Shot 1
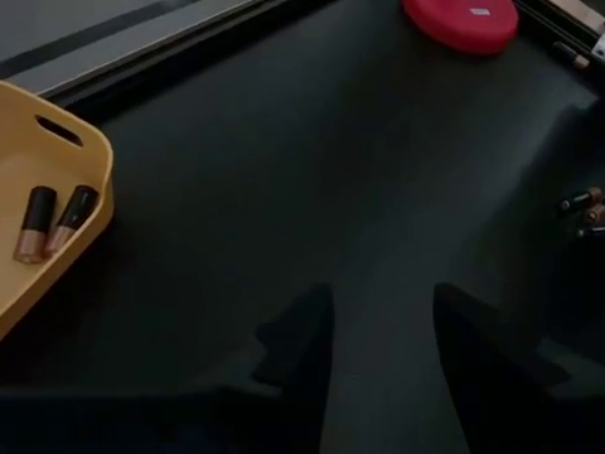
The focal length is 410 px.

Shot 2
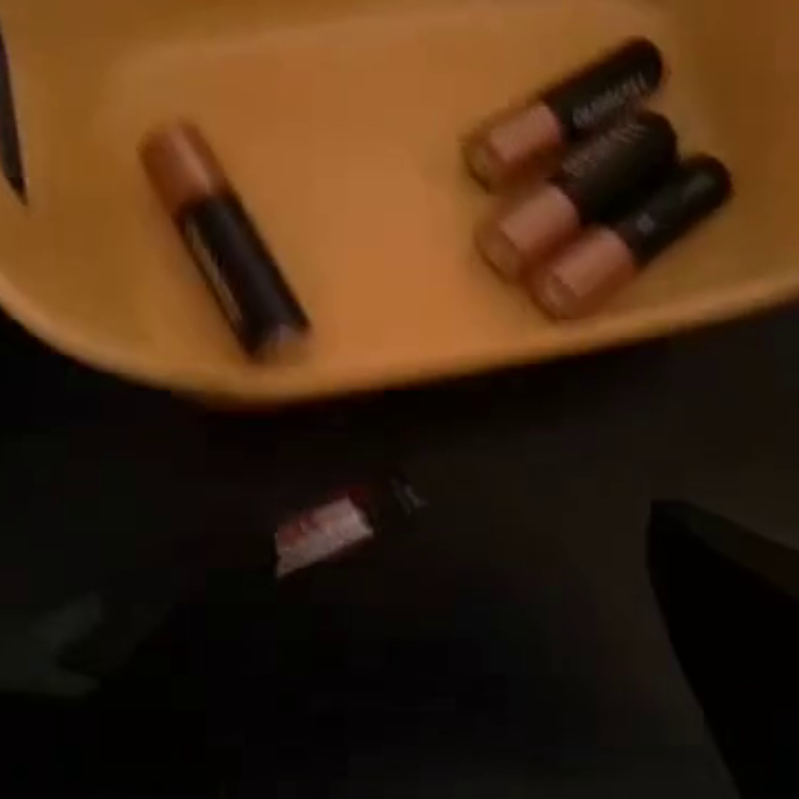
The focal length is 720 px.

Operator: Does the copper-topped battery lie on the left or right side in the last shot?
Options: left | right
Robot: right
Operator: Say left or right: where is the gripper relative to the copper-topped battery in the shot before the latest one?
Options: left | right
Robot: right
